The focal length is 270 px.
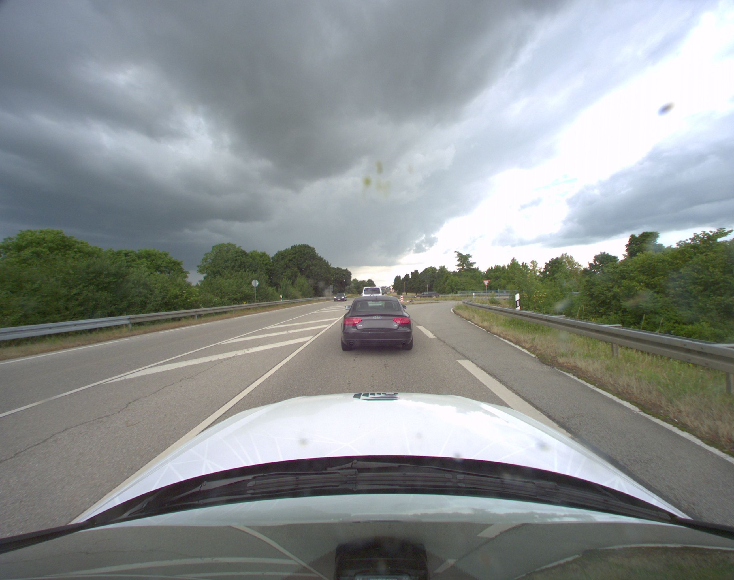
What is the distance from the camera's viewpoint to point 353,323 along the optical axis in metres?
6.20

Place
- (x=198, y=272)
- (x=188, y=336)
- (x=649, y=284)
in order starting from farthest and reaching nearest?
(x=198, y=272)
(x=649, y=284)
(x=188, y=336)

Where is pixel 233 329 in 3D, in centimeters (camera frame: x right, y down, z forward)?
(-588, 172, 1166)

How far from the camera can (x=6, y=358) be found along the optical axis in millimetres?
6760

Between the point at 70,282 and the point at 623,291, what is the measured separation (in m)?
25.7

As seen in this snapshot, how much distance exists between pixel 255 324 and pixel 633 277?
21.1 meters

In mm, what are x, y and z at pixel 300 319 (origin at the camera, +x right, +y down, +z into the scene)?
(-4067, 1749, 15690)

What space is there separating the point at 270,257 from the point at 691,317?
6596 centimetres

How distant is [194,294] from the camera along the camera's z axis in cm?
1631

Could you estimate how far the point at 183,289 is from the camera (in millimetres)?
16943

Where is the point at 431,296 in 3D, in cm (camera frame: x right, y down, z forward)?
(984, 134, 4572)

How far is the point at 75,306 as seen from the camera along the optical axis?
10316 millimetres

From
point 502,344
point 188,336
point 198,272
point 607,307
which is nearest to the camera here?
point 502,344

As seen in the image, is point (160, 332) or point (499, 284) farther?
point (499, 284)

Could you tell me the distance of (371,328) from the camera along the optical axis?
6.11 meters

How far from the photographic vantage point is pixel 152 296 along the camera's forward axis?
1399 cm

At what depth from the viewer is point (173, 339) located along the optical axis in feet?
30.6

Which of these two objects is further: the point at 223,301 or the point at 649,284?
the point at 223,301

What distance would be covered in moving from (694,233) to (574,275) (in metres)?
59.6

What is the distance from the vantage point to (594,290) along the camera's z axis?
17.1 meters

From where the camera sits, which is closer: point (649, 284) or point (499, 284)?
point (649, 284)

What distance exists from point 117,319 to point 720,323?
74.9 feet

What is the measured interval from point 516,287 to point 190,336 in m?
23.9
